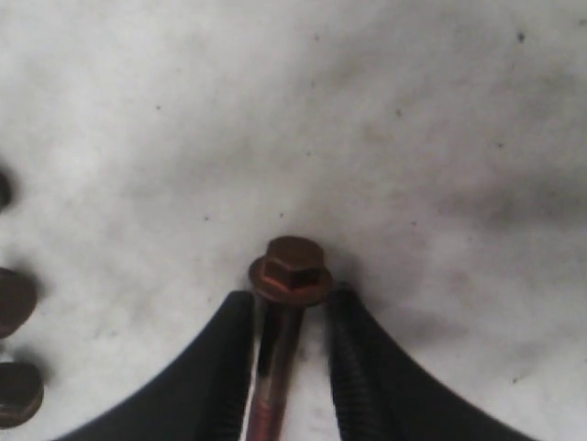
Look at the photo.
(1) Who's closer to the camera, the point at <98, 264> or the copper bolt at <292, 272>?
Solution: Pretty sure it's the copper bolt at <292, 272>.
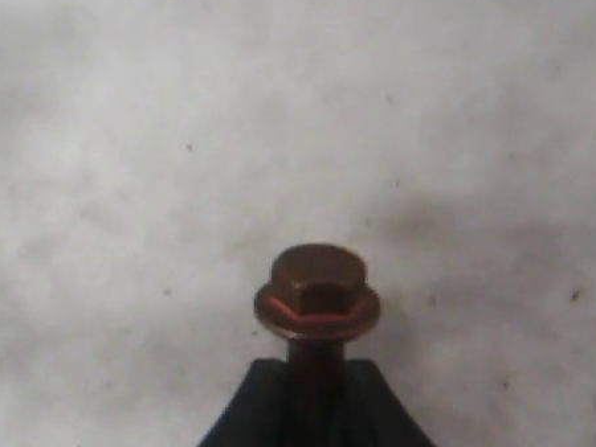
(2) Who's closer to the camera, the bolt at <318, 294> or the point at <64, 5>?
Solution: Pretty sure it's the bolt at <318, 294>.
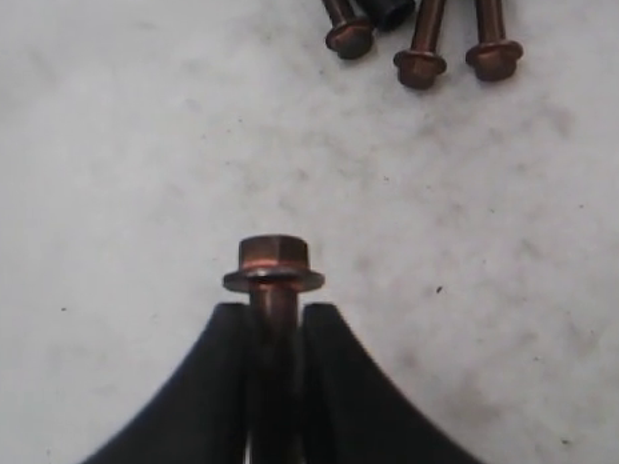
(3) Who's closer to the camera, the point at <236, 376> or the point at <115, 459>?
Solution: Pretty sure it's the point at <115, 459>.
